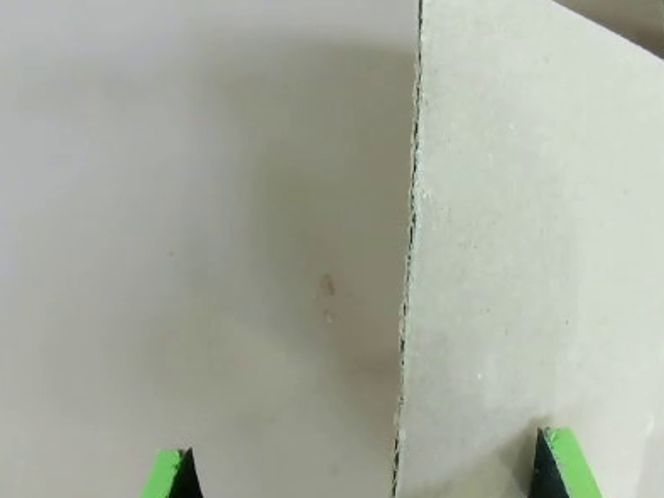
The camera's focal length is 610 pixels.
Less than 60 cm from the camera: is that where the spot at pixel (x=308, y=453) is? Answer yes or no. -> yes
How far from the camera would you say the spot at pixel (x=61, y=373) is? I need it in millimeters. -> 271 mm
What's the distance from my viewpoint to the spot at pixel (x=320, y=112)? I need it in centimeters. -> 27.0 cm
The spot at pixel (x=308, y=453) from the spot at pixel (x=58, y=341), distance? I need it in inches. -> 5.2 in
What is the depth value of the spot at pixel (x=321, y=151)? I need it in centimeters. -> 27.2 cm
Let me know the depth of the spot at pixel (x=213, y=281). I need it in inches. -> 10.8 in
